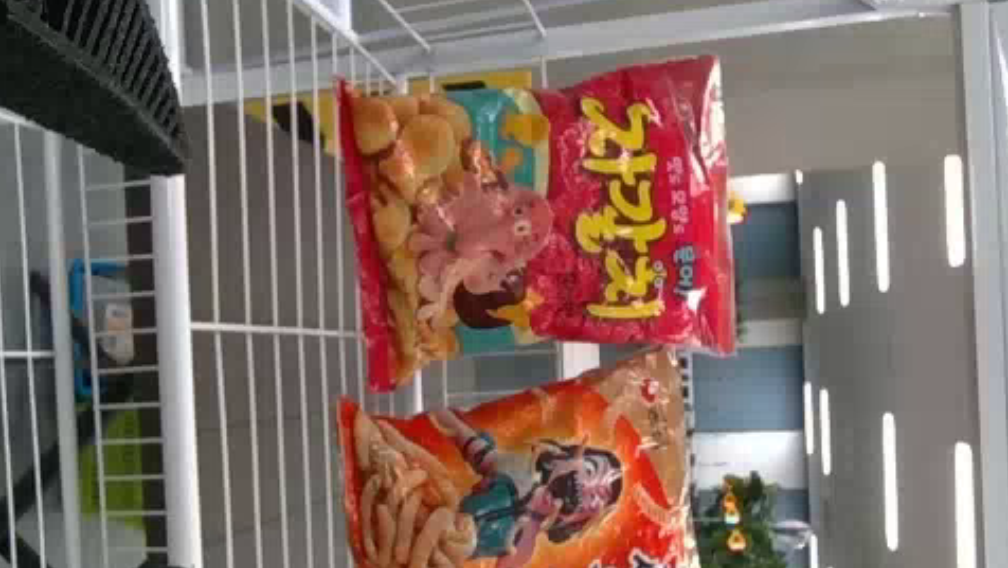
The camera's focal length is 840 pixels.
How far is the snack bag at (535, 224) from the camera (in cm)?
47.7
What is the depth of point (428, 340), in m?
0.463
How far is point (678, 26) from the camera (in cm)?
49.3
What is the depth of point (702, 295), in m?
0.475
